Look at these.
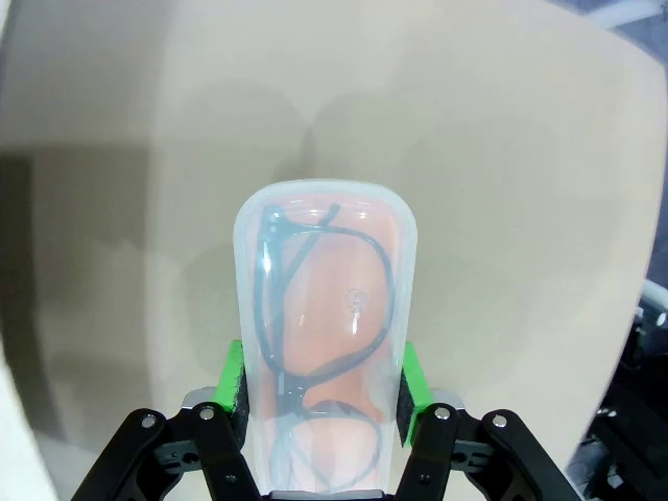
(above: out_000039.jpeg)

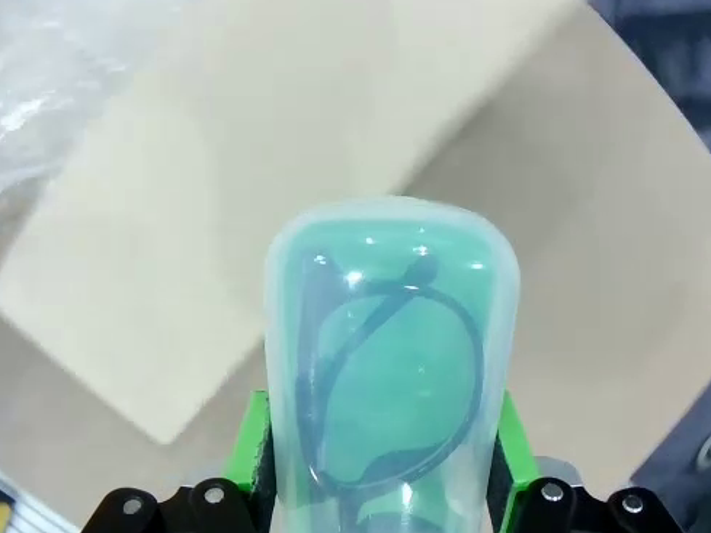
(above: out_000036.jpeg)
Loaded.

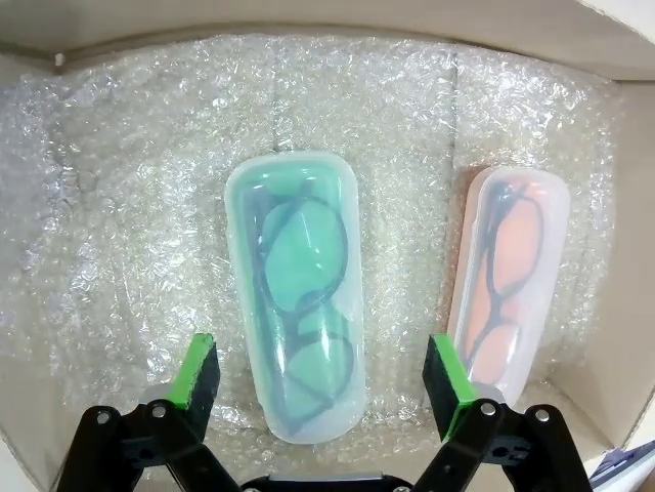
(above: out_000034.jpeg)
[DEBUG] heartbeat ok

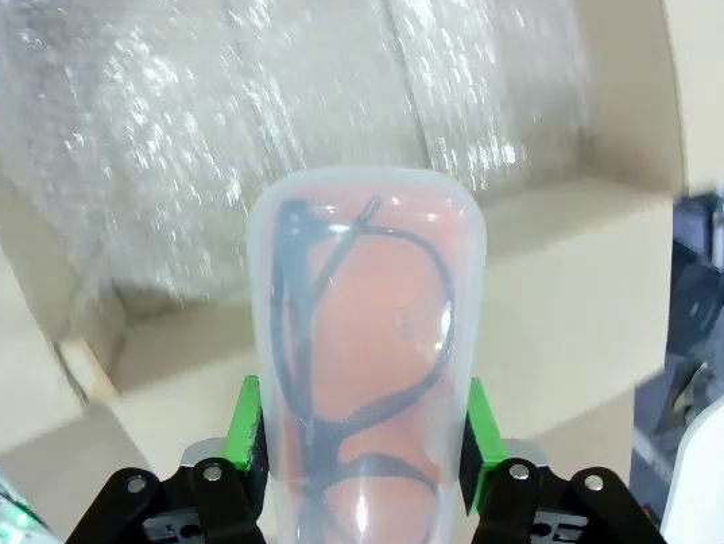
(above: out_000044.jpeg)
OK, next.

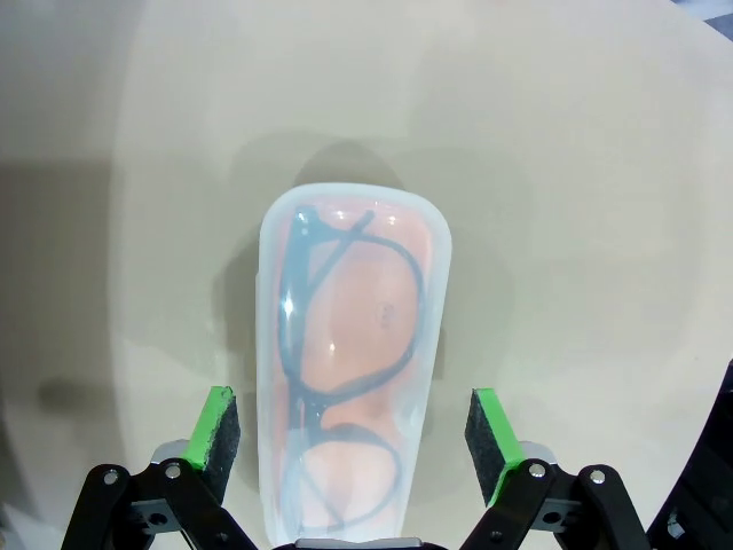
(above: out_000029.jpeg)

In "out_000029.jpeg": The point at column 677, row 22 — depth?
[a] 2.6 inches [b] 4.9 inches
[b] 4.9 inches
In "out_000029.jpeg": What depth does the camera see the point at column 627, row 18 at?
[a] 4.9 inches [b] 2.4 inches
[a] 4.9 inches
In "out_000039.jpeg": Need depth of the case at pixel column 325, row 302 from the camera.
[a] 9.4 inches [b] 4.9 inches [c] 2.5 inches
[b] 4.9 inches
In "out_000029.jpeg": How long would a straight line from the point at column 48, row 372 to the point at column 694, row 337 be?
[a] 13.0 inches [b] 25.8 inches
[a] 13.0 inches
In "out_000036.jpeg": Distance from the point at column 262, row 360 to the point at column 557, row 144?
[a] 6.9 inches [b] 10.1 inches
[b] 10.1 inches
